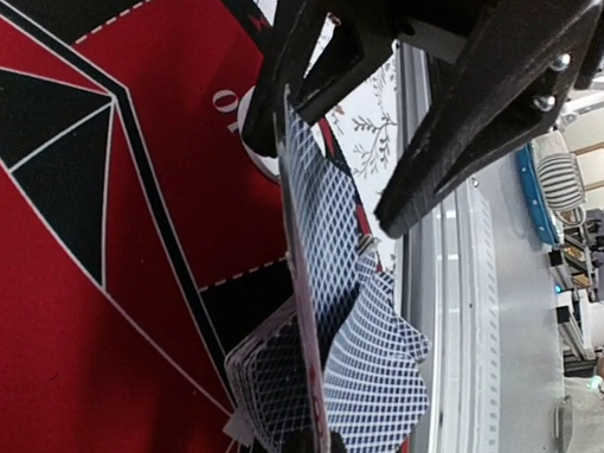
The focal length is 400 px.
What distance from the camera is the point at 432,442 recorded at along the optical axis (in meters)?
0.199

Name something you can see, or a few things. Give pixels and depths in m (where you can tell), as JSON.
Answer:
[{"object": "loose grey-blue backed card", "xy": [385, 372], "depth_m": 0.130}, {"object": "playing card", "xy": [307, 307]}]

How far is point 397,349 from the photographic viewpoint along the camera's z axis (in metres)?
0.139

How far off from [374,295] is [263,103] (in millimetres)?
73

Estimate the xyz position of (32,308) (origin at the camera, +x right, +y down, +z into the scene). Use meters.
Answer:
(-0.065, 0.019, 0.081)

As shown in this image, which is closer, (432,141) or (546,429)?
(432,141)

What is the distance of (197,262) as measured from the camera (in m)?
0.121

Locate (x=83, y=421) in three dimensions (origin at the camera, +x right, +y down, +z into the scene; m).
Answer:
(-0.055, 0.048, 0.082)

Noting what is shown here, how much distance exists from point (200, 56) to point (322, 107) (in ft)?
0.180

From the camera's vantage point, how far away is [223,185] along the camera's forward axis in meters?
0.137

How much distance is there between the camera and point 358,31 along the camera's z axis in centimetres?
12.2

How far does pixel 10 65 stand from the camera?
0.288 feet

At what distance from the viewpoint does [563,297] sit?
65.9cm

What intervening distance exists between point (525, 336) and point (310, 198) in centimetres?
39.3

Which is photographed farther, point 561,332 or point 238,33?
point 561,332

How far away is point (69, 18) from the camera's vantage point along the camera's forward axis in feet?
0.341

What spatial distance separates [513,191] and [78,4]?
0.540 meters

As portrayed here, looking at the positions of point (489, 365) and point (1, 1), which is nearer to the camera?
point (1, 1)
